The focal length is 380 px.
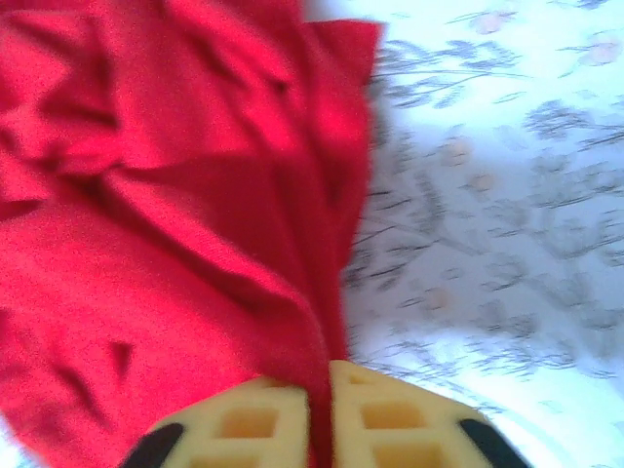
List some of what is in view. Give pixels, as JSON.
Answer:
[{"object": "t-shirt", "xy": [147, 244]}]

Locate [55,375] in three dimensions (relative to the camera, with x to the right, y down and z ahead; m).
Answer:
(-0.141, 0.077, 0.204)

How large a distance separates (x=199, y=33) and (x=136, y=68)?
3.6 cm

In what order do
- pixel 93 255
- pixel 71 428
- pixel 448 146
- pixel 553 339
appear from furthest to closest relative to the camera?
1. pixel 71 428
2. pixel 448 146
3. pixel 553 339
4. pixel 93 255

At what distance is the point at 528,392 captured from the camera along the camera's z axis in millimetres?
148

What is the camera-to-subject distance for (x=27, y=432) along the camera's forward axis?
0.200 meters

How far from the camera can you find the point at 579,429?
0.141 metres

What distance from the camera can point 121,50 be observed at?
163 mm

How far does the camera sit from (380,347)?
0.560ft

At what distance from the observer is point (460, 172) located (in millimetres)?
169

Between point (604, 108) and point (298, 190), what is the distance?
129mm

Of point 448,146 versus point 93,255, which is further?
point 448,146

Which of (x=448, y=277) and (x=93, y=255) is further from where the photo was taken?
(x=448, y=277)

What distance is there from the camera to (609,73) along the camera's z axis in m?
0.154

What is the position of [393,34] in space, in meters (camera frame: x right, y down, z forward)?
(0.039, -0.100, 0.190)

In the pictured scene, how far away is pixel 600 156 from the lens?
0.496 ft

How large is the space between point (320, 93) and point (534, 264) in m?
0.116

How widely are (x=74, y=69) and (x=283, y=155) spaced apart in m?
0.095
